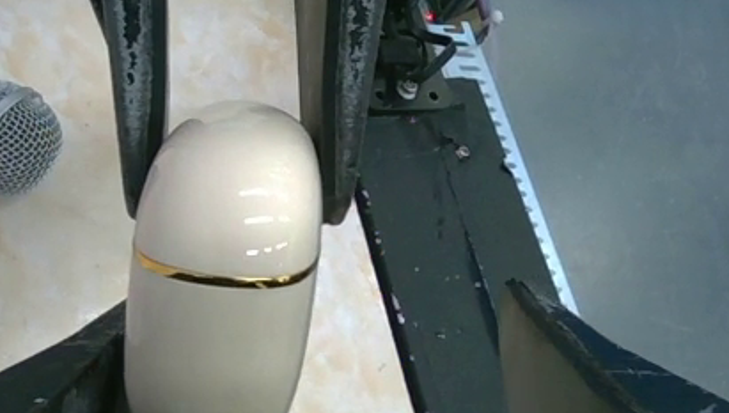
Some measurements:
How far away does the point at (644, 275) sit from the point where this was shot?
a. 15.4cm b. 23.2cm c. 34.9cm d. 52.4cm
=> d
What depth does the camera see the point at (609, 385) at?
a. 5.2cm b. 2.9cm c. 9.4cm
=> c
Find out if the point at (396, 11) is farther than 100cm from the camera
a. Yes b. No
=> b
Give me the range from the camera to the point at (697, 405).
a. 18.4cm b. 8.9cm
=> b
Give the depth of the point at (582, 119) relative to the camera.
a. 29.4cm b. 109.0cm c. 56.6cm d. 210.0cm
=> c
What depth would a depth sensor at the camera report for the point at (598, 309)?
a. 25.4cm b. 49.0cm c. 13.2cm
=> b
